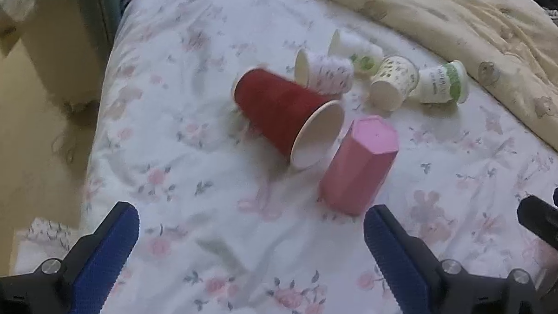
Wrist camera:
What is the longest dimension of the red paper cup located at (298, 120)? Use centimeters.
13.4 cm or so.
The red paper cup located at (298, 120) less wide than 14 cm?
Yep
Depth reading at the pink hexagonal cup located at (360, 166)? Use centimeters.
The depth is 24.6 cm.
